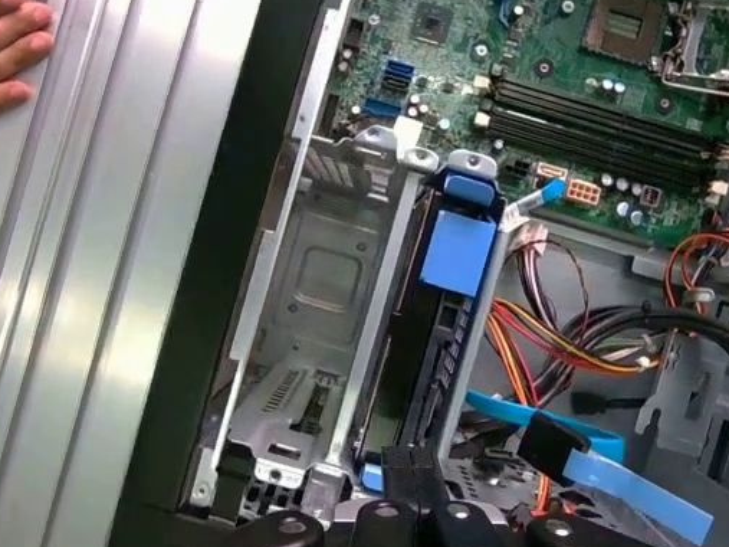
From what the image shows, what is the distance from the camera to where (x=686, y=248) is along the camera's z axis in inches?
13.05

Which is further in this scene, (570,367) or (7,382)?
(7,382)

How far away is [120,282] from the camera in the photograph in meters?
0.359

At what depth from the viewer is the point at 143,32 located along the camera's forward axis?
0.351 m

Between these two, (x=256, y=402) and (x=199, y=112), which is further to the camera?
(x=199, y=112)

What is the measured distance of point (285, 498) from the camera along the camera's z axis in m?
0.201

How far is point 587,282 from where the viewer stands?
0.347 metres

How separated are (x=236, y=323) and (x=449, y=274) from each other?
0.242 feet

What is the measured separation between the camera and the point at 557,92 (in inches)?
12.82

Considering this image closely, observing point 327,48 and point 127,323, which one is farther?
point 127,323

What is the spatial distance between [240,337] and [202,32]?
0.800 feet

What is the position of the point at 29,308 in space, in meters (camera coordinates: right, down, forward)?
(-0.212, 0.022, 0.360)

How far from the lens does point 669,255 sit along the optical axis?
1.126ft

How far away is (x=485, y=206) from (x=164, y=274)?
0.231 metres

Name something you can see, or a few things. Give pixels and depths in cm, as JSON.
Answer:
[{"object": "disk", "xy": [416, 376], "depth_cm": 20.4}]

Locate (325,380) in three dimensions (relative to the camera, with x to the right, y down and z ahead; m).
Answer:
(-0.023, 0.062, 0.336)

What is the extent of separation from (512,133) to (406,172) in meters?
0.151

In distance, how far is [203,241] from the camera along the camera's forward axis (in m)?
0.182
